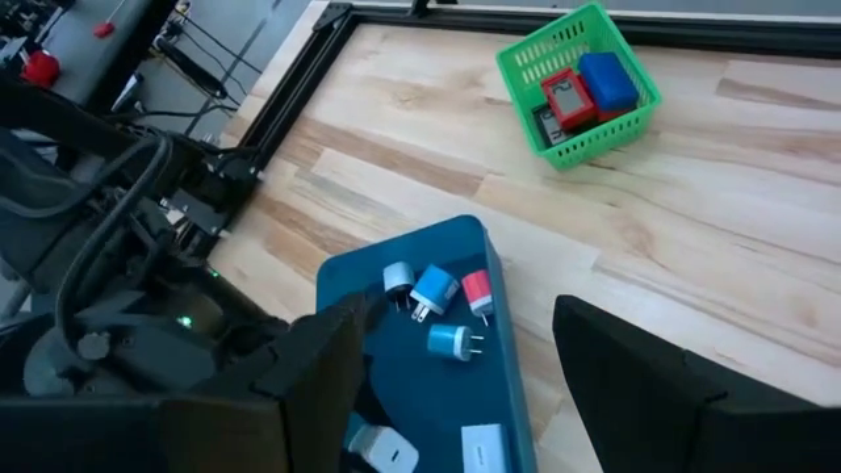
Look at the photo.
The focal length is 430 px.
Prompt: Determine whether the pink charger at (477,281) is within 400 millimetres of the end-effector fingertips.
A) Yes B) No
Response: A

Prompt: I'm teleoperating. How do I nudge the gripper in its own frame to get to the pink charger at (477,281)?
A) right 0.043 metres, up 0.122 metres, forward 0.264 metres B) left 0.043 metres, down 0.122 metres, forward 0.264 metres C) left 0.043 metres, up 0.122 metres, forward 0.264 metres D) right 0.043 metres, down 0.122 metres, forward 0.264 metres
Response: D

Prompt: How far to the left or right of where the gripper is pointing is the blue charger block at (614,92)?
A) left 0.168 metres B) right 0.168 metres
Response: B

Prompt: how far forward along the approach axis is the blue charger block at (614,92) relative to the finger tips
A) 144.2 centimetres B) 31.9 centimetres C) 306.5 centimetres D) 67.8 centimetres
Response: B

